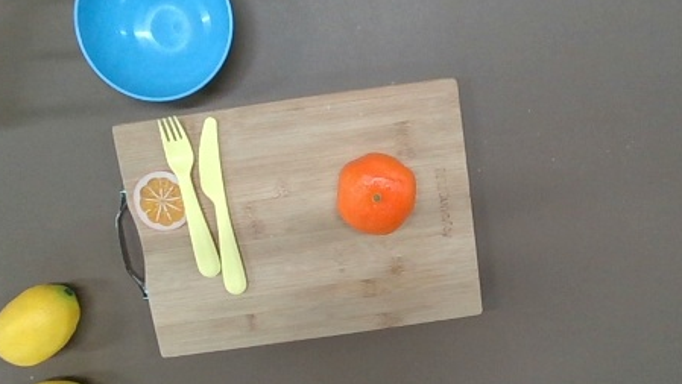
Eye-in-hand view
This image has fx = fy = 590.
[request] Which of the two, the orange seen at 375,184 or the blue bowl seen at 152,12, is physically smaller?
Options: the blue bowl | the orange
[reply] the orange
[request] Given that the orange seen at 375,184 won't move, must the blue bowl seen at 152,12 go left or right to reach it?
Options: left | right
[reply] right
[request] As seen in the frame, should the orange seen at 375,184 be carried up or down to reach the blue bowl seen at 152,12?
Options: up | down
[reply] up
